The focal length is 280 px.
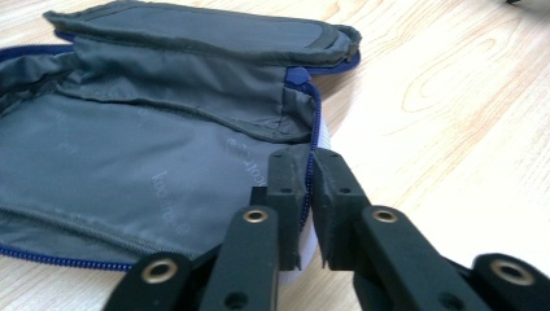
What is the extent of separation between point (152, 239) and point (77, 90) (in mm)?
137

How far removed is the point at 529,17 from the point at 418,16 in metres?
0.10

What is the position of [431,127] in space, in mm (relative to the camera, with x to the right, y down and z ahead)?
(102, -18, 184)

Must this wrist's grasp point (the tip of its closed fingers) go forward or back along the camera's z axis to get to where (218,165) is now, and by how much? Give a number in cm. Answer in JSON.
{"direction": "forward", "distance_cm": 5.1}

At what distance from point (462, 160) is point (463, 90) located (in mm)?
65

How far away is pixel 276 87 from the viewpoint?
17.9 cm

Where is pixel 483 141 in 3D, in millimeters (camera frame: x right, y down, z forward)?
(132, -9, 177)

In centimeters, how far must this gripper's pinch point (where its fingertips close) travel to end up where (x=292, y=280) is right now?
5.2

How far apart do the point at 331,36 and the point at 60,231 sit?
19.2 centimetres

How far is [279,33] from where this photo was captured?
0.643ft

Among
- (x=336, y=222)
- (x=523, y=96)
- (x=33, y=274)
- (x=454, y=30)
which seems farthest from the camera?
(x=454, y=30)

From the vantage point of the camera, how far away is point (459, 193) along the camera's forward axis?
0.514ft

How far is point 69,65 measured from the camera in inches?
7.69

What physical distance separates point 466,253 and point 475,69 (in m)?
0.15

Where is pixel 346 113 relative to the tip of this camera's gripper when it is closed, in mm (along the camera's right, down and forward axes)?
(40, -36, 79)

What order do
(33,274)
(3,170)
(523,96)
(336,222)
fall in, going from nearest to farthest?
1. (336,222)
2. (33,274)
3. (3,170)
4. (523,96)

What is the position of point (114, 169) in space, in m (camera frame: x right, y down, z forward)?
(-0.092, 0.008, 0.161)

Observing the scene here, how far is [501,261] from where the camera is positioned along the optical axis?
5.8 cm

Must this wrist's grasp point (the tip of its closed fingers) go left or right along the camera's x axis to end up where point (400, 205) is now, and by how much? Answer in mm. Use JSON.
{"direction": "right", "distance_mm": 59}

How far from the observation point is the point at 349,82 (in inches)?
8.26

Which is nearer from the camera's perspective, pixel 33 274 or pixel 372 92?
pixel 33 274

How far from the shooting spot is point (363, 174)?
16.5cm

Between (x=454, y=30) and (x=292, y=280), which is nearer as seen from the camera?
(x=292, y=280)

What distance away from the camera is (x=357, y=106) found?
0.642 ft

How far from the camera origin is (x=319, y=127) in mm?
141

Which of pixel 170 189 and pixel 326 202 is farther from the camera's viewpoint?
pixel 170 189

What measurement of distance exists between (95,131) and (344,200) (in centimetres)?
16.8
